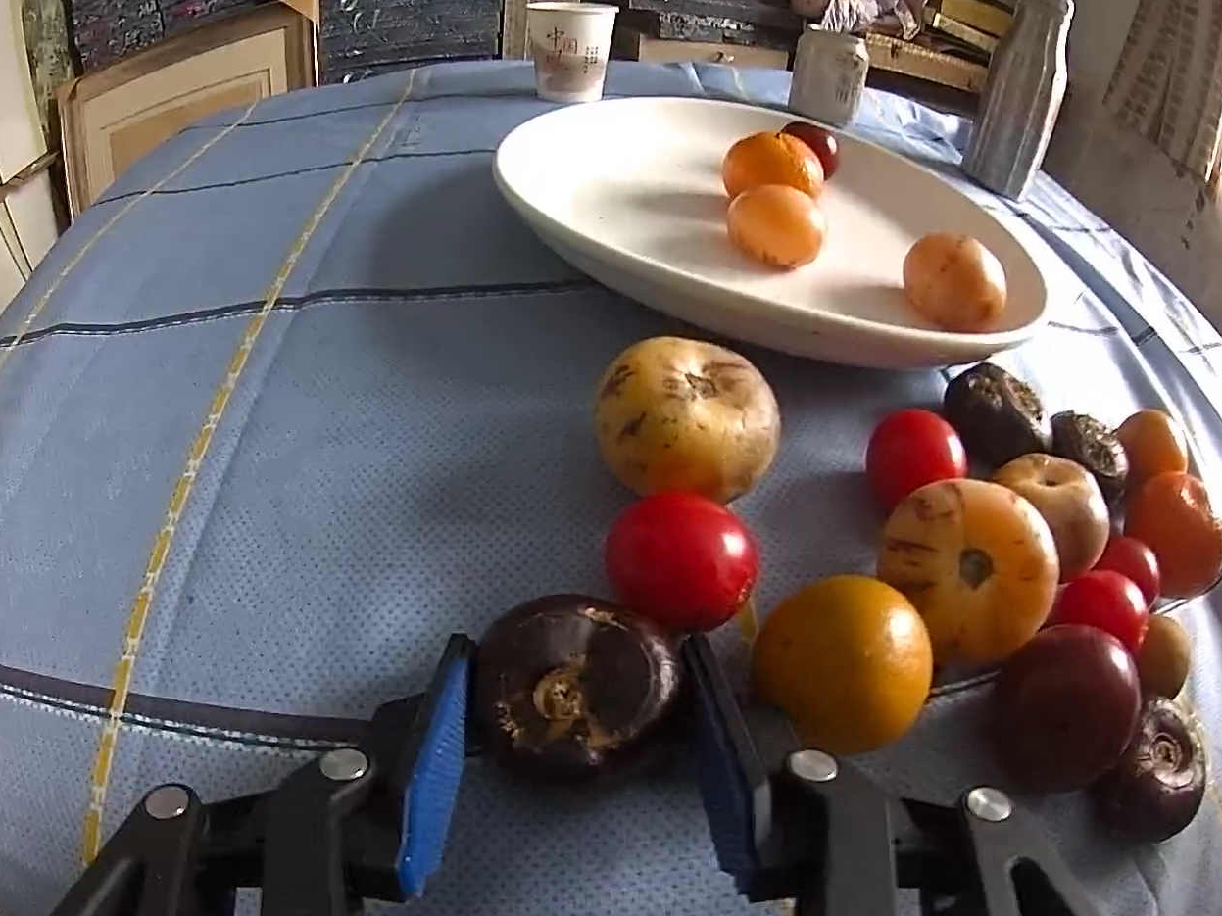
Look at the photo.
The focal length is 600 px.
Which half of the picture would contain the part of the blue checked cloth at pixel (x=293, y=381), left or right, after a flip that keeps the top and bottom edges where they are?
Right

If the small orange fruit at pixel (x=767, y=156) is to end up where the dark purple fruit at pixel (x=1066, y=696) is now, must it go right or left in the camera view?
Right

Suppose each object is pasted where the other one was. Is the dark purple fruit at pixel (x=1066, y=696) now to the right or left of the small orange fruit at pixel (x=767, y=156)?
Left

